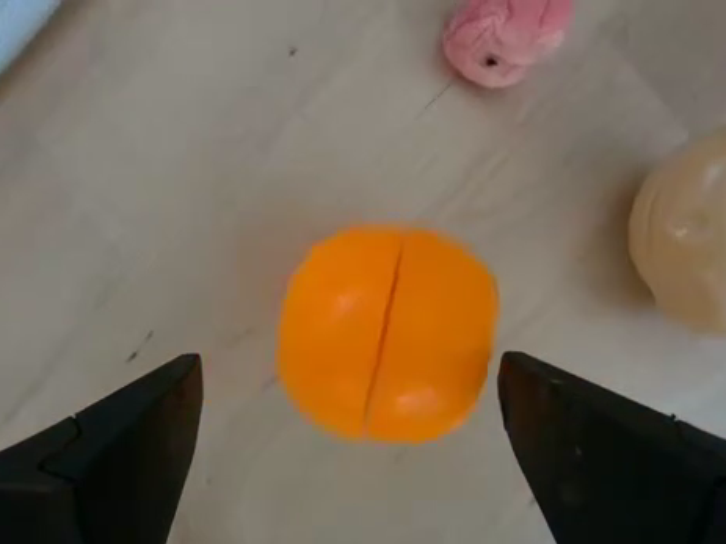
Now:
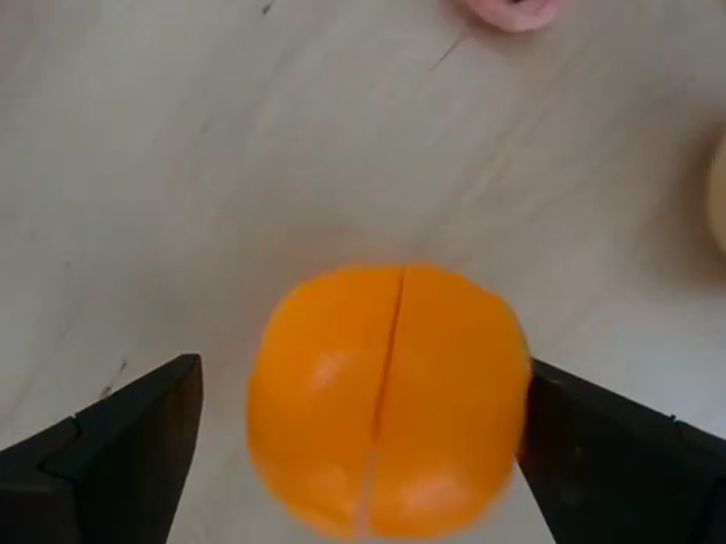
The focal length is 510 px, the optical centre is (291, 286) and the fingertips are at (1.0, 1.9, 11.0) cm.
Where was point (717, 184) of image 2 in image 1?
[636, 219]
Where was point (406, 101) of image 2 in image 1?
[402, 133]
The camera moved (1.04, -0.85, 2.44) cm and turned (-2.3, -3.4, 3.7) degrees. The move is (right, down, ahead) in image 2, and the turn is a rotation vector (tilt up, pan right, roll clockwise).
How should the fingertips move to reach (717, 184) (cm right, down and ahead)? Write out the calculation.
In image 1: (636, 219)
Lens distortion: small
With the camera's turn undone = (636, 219) rotated by (2.3, 3.4, -3.7) degrees = (679, 170)
Shift in x = 679 - 717 = -38 px
Pixels from centre = 679 - 291 = 388 px
Depth = (focal length * move right - pixels from centre * move ahead) / shift = (510 * 1.04 - 388 * 2.44) / (-38) = (530.4 - 946.72) / (-38) = -416.32 / (-38) = 11.0 cm
Right of the camera = (x - centre x) * depth / focal length = (717 - 291) * 11.0 / 510 = 9.2 cm
Down from the camera = (y - centre y) * depth / focal length = (184 - 286) * 11.0 / 510 = -2.2 cm
From the fingertips = (right, down, depth) - fingertips = (9.2, -2.2, 11.0) - (1.0, 1.9, 11.0) = (8.2, -4.1, 0.0) cm
Is that point where the fingertips would close? no
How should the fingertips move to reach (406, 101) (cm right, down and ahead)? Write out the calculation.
In image 1: (402, 133)
Lens distortion: small
With the camera's turn undone = (402, 133) rotated by (2.3, 3.4, -3.7) degrees = (425, 100)
Shift in x = 425 - 406 = 19 px
Pixels from centre = 425 - 291 = 134 px
Depth = (focal length * move right - pixels from centre * move ahead) / shift = (510 * 1.04 - 134 * 2.44) / 19 = (530.4 - 326.96) / 19 = 203.44 / 19 = 10.7 cm
Right of the camera = (x - centre x) * depth / focal length = (406 - 291) * 10.7 / 510 = 2.4 cm
Down from the camera = (y - centre y) * depth / focal length = (101 - 286) * 10.7 / 510 = -3.9 cm
From the fingertips = (right, down, depth) - fingertips = (2.4, -3.9, 10.7) - (1.0, 1.9, 11.0) = (1.4, -5.8, -0.3) cm
Is that point where the fingertips would close? no
